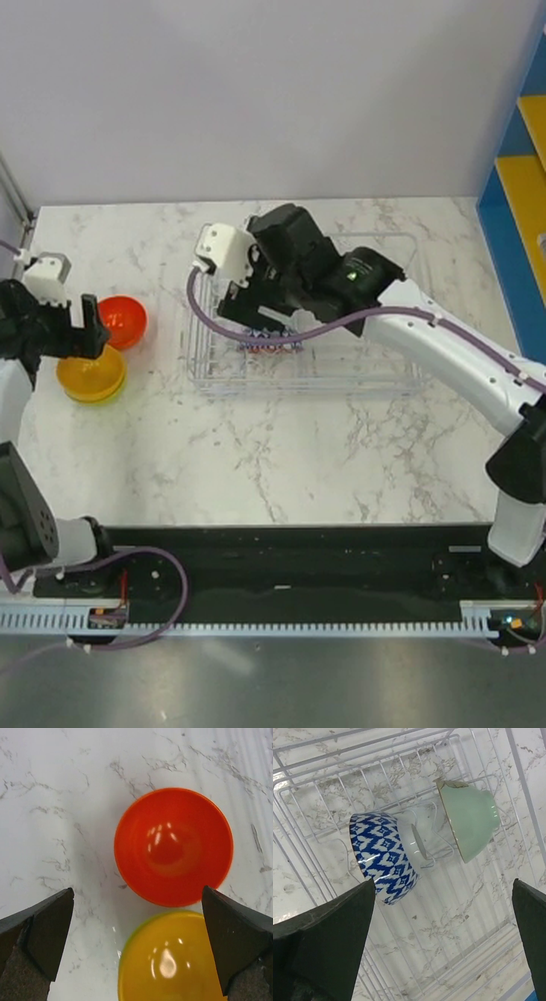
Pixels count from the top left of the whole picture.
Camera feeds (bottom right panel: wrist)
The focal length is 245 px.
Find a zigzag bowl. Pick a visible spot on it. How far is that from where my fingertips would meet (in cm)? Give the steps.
Where the fingertips would meet: pixel (442, 886), depth ~ 14.9 cm
Zigzag bowl: pixel (385, 859), depth ~ 24.4 cm
Forward = object depth - fingertip depth = 24.4 - 14.9 = 9.5 cm
Right of the fingertips ~ -5.8 cm
Down from the fingertips ~ -1.4 cm
Distance = sqrt(forward**2 + right**2 + down**2) = sqrt(9.5**2 + (-5.8)**2 + (-1.4)**2) = 11.2 cm
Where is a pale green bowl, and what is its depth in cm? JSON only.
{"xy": [472, 821], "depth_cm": 29.9}
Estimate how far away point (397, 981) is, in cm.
39.7
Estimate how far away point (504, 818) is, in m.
0.476
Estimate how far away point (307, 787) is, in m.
0.320
